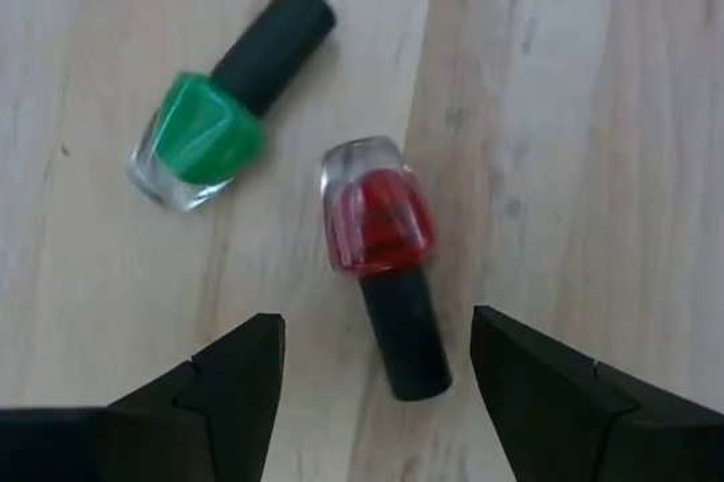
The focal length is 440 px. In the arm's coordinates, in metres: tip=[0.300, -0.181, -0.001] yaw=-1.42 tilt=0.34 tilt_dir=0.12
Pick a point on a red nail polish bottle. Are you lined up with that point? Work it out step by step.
Red nail polish bottle: pixel (385, 261)
Going straight down, the gripper lands at: (376, 321)
Error right in the image ≈ 0.001 m
Error up in the image ≈ 0.016 m
Image right, in the arm's axes = (cos(yaw), sin(yaw)) = (cos(-1.42), sin(-1.42)) = (0.150, -0.989)
Image up, in the arm's axes = (-sin(yaw), cos(yaw)) = (0.989, 0.150)
Move = error right × image right + error up × image up = 0.001 × (0.150, -0.989) + 0.016 × (0.989, 0.150) = (0.016, 0.001) m
New position = tip + move = (0.300, -0.181) + (0.016, 0.001) = (0.316, -0.180) m
Distance to move = √(0.016² + 0.001²) = 0.016 m
Lined up (within 0.02 m)? 0.016 < 0.02, so yes
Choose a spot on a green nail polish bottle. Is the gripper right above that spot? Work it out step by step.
Green nail polish bottle: pixel (215, 110)
Going straight down, the gripper lands at: (376, 321)
Error right in the image ≈ -0.038 m
Error up in the image ≈ 0.050 m
Image right, in the arm's axes = (cos(yaw), sin(yaw)) = (cos(-1.42), sin(-1.42)) = (0.150, -0.989)
Image up, in the arm's axes = (-sin(yaw), cos(yaw)) = (0.989, 0.150)
Move = error right × image right + error up × image up = -0.038 × (0.150, -0.989) + 0.050 × (0.989, 0.150) = (0.044, 0.045) m
New position = tip + move = (0.300, -0.181) + (0.044, 0.045) = (0.344, -0.136) m
Distance to move = √(0.044² + 0.045²) = 0.063 m
Lined up (within 0.02 m)? 0.063 ≥ 0.02, so no
